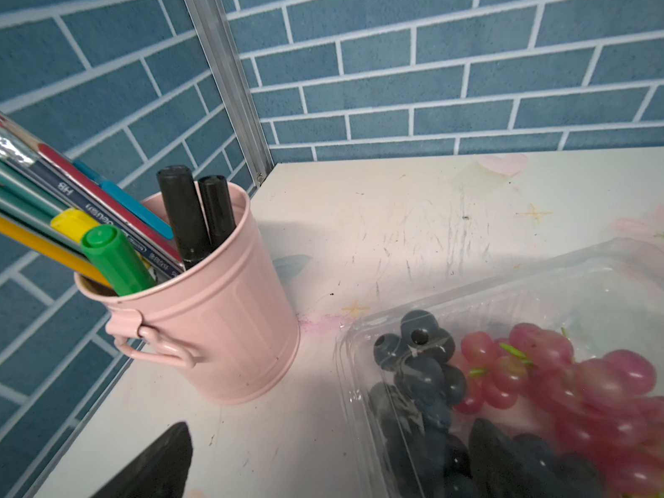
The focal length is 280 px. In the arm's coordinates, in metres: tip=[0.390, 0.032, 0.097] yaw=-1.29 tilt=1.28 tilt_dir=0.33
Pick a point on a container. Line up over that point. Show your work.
Container: pixel (625, 299)
Spot straight below the gripper: (356, 482)
Error right in the image ≈ 0.191 m
Error up in the image ≈ 0.089 m
Image right, in the arm's axes = (cos(yaw), sin(yaw)) = (cos(-1.29), sin(-1.29)) = (0.277, -0.961)
Image up, in the arm's axes = (-sin(yaw), cos(yaw)) = (0.961, 0.277)
Move = error right * image right + error up * image up = 0.191 * (0.277, -0.961) + 0.089 * (0.961, 0.277) = (0.138, -0.159) m
Target = tip + move = (0.390, 0.032) + (0.138, -0.159) = (0.528, -0.127) m
Length of the move = sqrt(0.138^2 + (-0.159)^2) = 0.211 m
Already lined up (within 0.02 m)? 0.211 >= 0.02, so no
